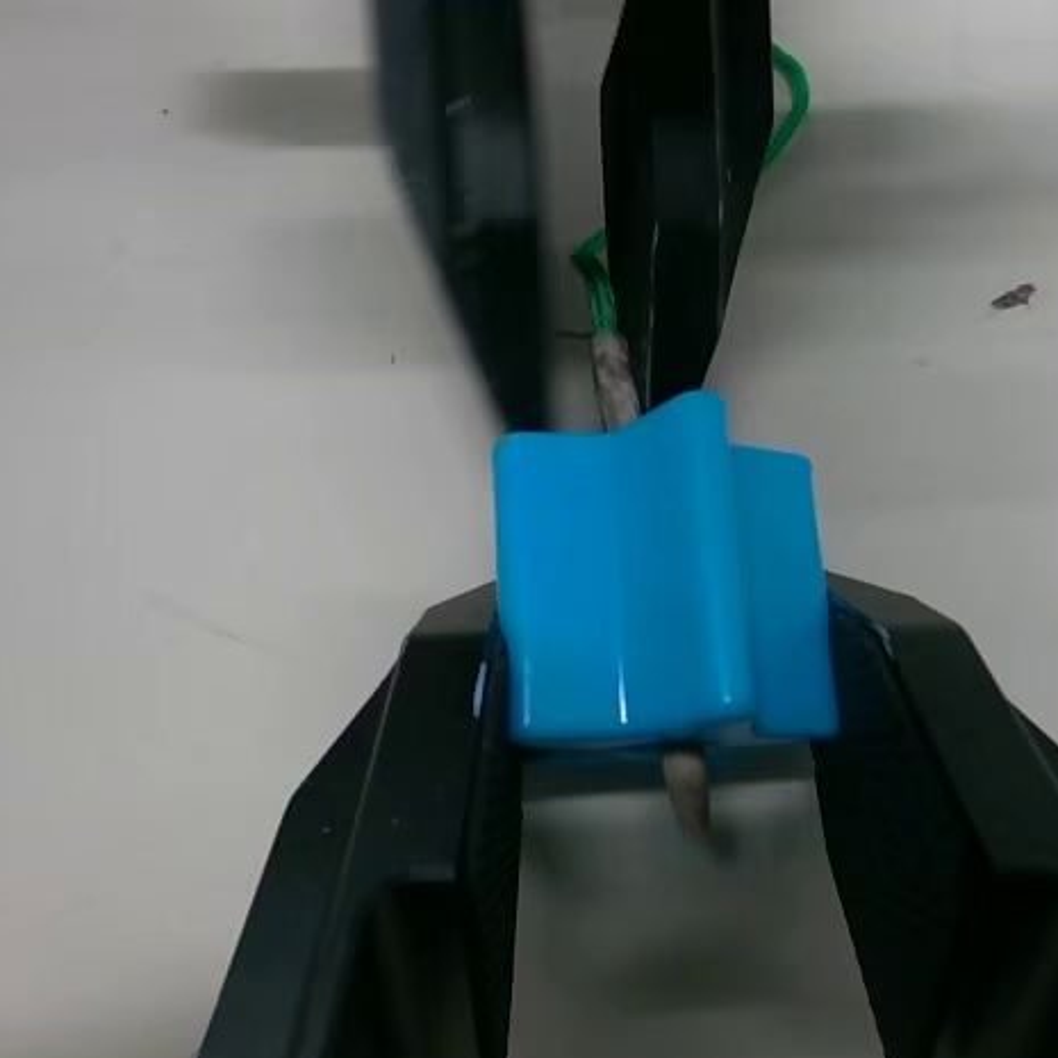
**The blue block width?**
2.9 centimeters

